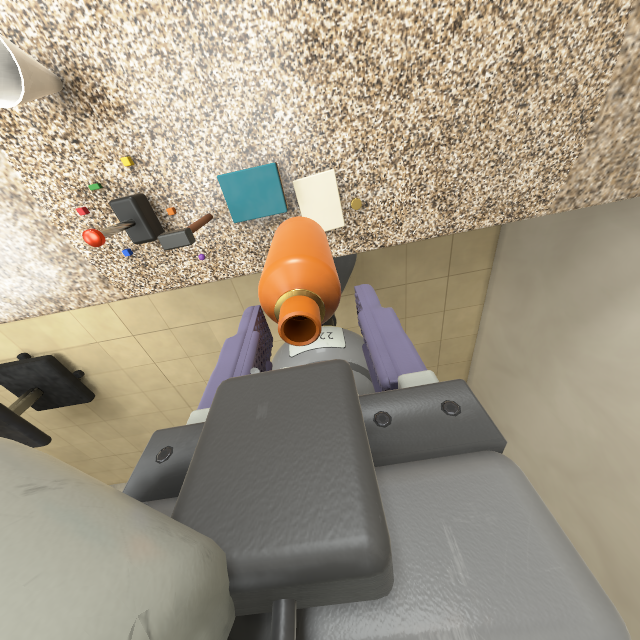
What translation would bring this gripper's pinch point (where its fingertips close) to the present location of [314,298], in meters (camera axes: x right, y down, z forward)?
(0.003, -0.007, -0.034)

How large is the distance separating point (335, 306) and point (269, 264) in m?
0.044

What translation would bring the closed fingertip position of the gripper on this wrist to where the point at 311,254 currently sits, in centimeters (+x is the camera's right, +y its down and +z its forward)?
(0.1, -3.1, -2.5)

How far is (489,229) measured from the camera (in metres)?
1.589

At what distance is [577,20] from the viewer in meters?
0.457

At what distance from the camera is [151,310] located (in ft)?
5.907

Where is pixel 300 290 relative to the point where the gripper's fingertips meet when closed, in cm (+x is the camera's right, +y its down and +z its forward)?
(-0.4, -1.0, -3.7)

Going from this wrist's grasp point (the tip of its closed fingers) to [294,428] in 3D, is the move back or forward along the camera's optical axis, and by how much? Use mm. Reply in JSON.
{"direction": "back", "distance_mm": 114}

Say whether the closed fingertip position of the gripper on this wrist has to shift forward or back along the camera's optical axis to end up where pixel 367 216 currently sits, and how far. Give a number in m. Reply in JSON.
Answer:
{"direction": "forward", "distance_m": 0.474}

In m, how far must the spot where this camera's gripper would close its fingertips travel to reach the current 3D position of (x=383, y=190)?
0.563

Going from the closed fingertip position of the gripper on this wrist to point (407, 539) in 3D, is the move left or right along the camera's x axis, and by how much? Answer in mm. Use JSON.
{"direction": "right", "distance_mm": 21}

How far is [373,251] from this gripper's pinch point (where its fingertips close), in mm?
1582

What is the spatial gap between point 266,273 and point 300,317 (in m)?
0.042

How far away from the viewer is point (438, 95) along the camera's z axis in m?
0.507

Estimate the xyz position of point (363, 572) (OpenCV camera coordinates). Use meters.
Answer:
(0.005, 0.030, 0.029)

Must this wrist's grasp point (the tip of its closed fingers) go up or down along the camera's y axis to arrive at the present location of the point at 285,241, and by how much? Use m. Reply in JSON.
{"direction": "up", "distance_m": 0.045}

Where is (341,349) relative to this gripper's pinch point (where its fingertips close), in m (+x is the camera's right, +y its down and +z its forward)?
(0.059, 0.077, 0.454)

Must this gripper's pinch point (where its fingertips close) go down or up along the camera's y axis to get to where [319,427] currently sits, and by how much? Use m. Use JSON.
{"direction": "down", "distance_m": 0.023}

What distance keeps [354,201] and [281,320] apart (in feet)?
1.875

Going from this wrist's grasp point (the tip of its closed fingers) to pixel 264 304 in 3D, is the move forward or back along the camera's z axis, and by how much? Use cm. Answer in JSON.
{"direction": "back", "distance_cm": 1.9}
